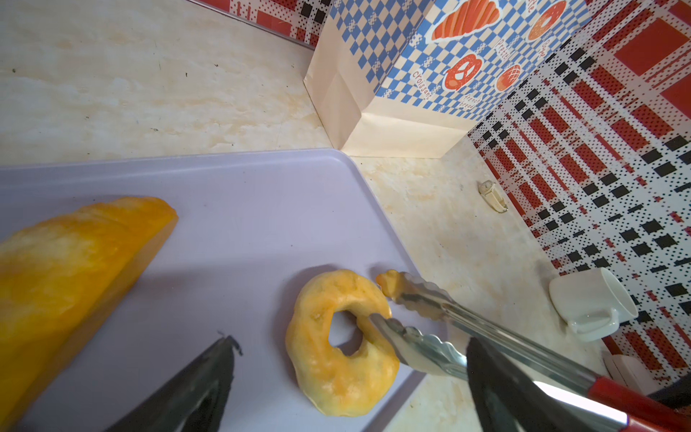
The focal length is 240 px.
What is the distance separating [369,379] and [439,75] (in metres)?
0.315

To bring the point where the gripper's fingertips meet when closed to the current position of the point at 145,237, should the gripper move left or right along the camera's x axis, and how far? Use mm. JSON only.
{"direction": "left", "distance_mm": 118}

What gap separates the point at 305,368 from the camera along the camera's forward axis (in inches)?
6.86

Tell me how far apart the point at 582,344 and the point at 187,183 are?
0.653 m

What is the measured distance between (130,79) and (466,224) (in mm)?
502

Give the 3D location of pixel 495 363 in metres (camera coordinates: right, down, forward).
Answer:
(0.047, 0.045, 0.079)

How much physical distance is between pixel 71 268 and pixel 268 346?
0.127 m

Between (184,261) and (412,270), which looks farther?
(412,270)

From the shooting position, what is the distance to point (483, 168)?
626mm

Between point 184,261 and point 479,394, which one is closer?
point 479,394

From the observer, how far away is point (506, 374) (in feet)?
0.243

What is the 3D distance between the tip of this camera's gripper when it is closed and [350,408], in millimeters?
117

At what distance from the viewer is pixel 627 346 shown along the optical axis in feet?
1.683

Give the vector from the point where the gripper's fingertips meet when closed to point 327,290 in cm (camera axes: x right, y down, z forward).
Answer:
(-1.9, 1.0, 11.3)

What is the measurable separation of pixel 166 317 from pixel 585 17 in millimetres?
560

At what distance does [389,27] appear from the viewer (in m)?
0.261

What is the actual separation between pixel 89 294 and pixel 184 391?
0.083 metres

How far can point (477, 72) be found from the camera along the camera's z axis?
12.56 inches

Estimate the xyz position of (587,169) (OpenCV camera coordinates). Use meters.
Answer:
(0.535, -0.092, 0.548)

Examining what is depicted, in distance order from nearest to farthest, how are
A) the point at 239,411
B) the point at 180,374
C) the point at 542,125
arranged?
the point at 180,374, the point at 239,411, the point at 542,125

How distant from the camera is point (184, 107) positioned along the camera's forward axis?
264 mm

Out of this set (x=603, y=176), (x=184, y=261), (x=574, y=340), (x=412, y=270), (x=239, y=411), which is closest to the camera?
(x=239, y=411)

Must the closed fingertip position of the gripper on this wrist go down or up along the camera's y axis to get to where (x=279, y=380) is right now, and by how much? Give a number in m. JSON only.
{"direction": "down", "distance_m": 0.067}

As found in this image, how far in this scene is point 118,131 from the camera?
216mm

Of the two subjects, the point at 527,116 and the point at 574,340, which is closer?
the point at 574,340

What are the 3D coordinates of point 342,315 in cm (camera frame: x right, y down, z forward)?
(-0.8, 9.1, 23.3)

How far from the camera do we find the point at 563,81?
573mm
